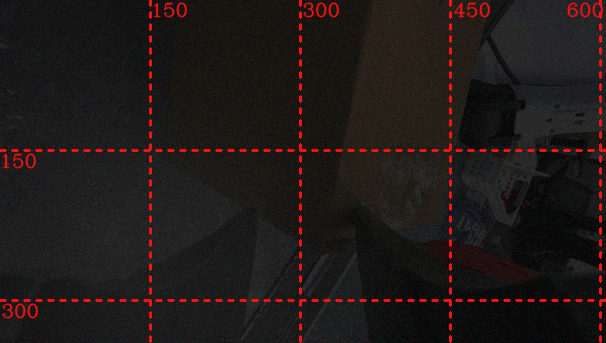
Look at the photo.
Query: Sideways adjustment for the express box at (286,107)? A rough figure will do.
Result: 8 millimeters left
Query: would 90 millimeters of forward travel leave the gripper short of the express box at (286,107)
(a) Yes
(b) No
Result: b
